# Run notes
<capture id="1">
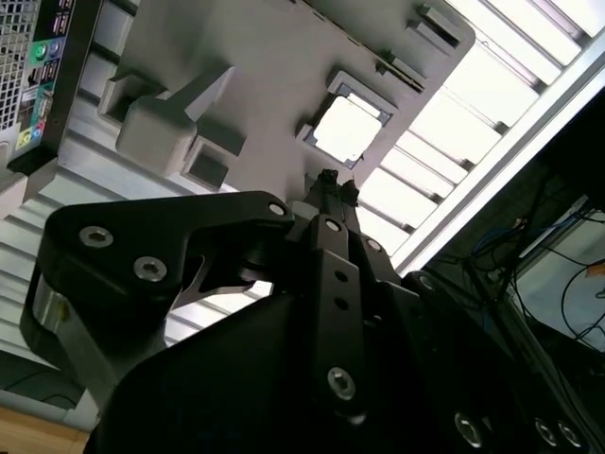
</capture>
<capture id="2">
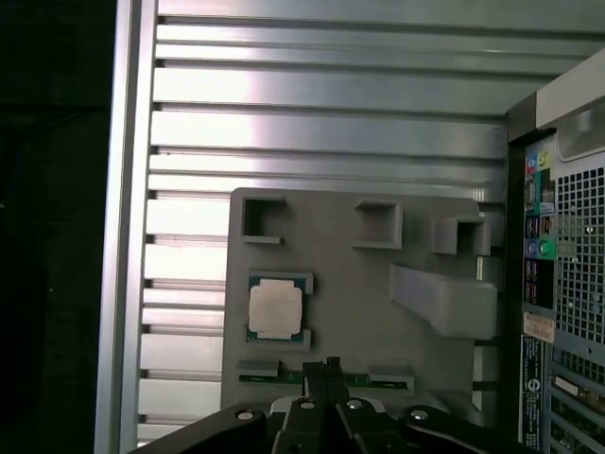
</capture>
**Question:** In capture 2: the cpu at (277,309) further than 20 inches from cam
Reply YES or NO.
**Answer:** NO

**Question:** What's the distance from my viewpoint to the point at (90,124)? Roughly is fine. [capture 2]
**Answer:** 47 inches

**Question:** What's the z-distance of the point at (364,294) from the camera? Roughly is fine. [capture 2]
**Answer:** 13 inches

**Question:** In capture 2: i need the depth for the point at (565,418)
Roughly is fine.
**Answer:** 11 inches

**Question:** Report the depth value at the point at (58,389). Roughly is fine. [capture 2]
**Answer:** 46 inches

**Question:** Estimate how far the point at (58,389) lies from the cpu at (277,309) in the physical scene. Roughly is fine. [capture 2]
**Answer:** 48 inches

